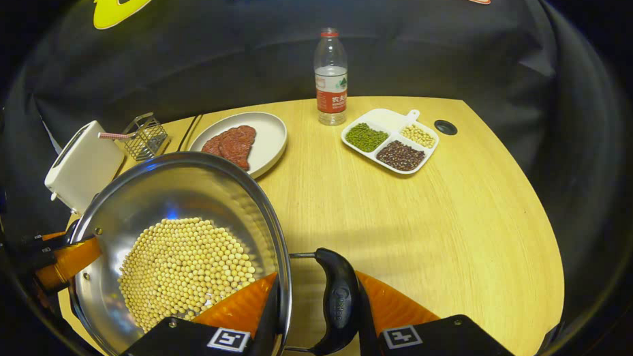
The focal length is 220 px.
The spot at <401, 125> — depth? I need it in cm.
Approx. 40 cm
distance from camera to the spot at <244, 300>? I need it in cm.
Approx. 9 cm
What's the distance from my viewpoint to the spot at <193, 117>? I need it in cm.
Approx. 54 cm
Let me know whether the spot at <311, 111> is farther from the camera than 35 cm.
Yes
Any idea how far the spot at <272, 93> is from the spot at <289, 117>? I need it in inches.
Approx. 4 in
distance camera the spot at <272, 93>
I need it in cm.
Approx. 52 cm
